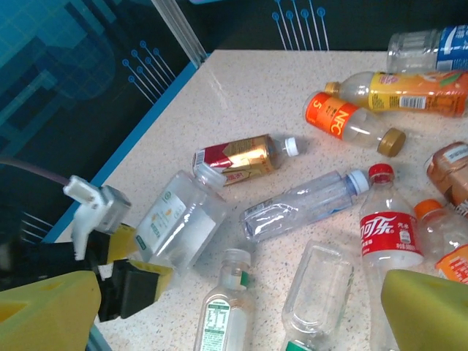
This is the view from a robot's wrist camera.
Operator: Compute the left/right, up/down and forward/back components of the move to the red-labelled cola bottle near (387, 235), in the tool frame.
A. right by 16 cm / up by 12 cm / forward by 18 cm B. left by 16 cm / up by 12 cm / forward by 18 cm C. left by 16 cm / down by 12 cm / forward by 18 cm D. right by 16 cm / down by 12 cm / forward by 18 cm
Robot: D. right by 16 cm / down by 12 cm / forward by 18 cm
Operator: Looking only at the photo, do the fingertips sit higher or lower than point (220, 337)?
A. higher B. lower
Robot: A. higher
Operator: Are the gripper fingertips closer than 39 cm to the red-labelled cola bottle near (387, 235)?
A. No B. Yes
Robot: B. Yes
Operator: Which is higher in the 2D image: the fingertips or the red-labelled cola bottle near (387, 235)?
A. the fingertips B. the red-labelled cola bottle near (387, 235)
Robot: B. the red-labelled cola bottle near (387, 235)
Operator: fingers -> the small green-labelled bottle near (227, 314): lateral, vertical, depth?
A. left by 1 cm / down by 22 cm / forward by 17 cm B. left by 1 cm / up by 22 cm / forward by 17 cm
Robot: A. left by 1 cm / down by 22 cm / forward by 17 cm
